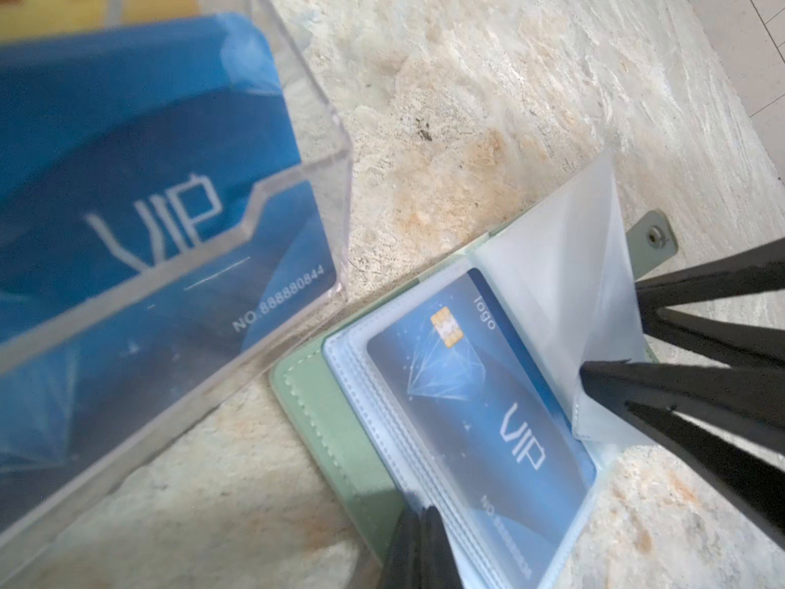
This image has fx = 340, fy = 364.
[request] Longest visible extent of the blue credit card at [451, 357]?
[reply] 8.7 cm
